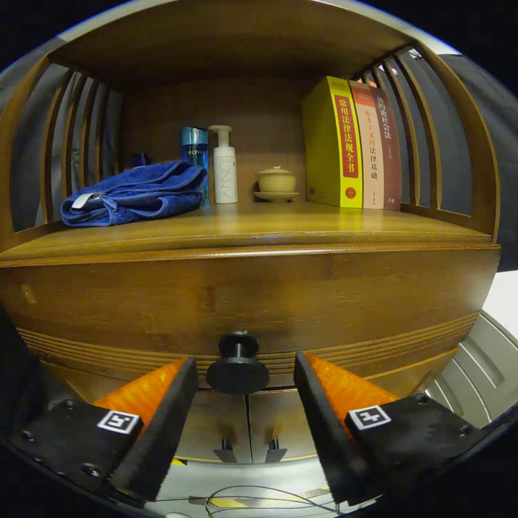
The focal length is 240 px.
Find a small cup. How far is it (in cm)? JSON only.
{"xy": [275, 178], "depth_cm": 43.2}
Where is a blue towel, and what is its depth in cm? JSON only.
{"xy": [154, 191], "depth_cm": 26.3}
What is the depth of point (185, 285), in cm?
15.2
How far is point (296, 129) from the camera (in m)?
0.46
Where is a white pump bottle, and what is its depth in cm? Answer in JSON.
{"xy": [224, 153], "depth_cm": 44.7}
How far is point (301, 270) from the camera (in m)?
0.15
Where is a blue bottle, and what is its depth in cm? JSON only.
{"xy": [192, 134], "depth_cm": 40.4}
